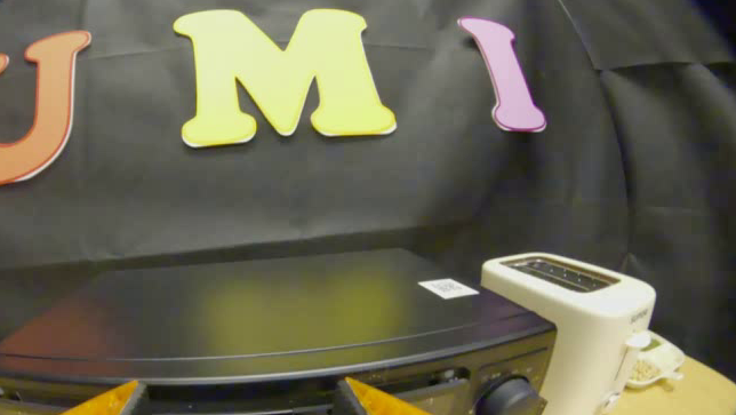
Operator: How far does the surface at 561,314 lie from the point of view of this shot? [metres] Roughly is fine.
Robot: 0.28 metres
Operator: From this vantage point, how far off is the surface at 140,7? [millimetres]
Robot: 484 millimetres
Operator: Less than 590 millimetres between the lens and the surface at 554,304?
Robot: yes
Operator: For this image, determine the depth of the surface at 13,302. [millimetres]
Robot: 348 millimetres
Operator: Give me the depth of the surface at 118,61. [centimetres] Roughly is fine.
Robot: 46 centimetres
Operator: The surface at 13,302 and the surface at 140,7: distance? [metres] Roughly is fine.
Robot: 0.62 metres
